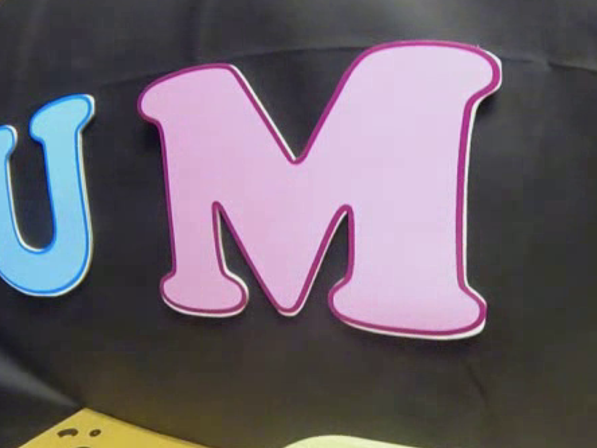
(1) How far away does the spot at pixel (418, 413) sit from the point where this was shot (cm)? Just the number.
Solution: 41.5
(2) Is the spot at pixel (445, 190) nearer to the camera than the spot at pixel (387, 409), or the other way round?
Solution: spot at pixel (445, 190)
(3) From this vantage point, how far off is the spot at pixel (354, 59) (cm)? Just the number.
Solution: 35.9
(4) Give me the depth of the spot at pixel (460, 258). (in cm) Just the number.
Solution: 35.1
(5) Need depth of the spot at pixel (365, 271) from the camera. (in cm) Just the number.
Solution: 38.9
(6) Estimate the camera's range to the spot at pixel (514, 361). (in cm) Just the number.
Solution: 35.6
